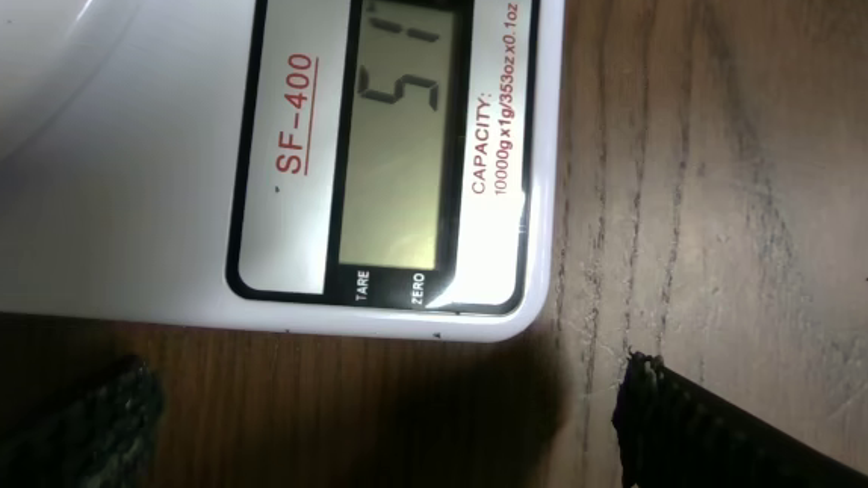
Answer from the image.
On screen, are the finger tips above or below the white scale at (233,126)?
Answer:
The finger tips appear below the white scale at (233,126) in the photo.
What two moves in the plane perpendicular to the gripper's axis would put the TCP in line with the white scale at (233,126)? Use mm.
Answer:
To center the white scale at (233,126) on the tool axis, the gripper moves 28 mm to the left and 48 mm up.
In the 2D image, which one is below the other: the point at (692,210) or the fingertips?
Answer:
The fingertips appear below the point at (692,210) in the 2D image.
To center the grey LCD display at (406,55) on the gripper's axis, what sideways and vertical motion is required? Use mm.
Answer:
3 mm to the right and 58 mm up to line up with the grey LCD display at (406,55).
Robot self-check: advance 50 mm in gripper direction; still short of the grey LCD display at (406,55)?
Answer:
no
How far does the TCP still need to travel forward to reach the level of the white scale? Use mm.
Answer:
17 mm more.
